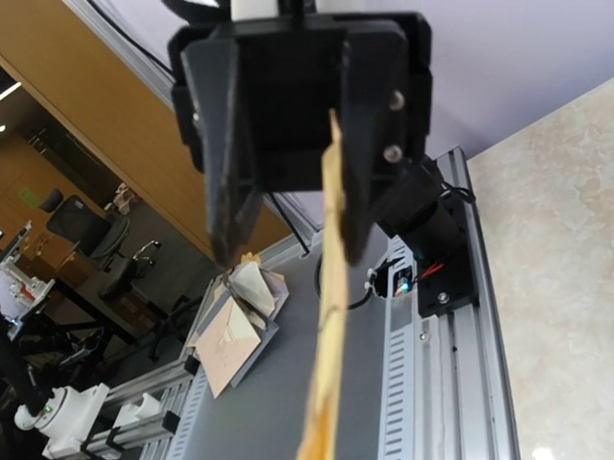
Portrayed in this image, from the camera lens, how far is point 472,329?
468 mm

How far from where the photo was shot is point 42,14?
1.25 meters

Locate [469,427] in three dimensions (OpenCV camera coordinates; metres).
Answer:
(0.144, 0.170, 0.392)

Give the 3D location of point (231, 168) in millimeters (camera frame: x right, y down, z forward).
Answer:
(-20, -17, 136)

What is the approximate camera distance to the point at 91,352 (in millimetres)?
3174

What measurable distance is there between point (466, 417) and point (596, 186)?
0.28 meters

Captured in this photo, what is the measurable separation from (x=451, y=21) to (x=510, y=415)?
0.50 meters

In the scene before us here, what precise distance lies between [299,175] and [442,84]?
1.823 feet

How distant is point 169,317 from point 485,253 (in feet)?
9.09

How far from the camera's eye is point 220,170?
13.4 centimetres

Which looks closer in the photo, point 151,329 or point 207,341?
point 207,341

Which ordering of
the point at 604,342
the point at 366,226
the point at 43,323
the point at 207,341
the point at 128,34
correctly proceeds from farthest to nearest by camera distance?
the point at 43,323 > the point at 207,341 > the point at 128,34 > the point at 604,342 > the point at 366,226

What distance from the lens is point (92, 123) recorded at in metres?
1.42

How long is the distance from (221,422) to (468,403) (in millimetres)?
372

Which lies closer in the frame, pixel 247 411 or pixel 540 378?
pixel 540 378

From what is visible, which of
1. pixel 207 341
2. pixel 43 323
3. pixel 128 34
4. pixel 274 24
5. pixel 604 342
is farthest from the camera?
pixel 43 323

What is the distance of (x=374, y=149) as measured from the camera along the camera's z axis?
136mm

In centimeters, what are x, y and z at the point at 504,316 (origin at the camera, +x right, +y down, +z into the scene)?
(19.6, 8.4, 45.2)

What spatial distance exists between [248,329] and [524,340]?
0.42 metres

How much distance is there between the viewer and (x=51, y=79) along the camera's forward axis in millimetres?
1339

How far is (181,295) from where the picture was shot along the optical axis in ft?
10.70

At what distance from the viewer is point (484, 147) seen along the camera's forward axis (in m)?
0.73
